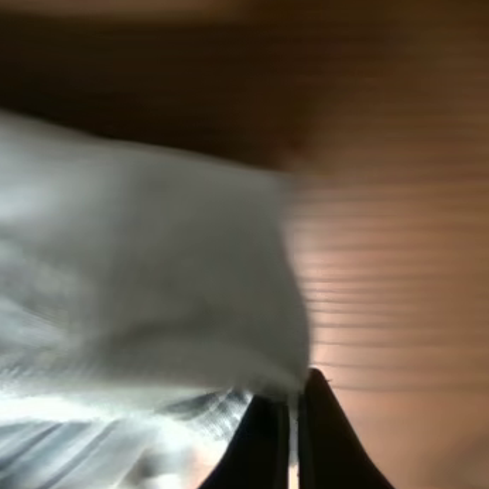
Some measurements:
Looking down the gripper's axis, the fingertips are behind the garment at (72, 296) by 3.9 centimeters.
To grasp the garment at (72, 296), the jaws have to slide left.
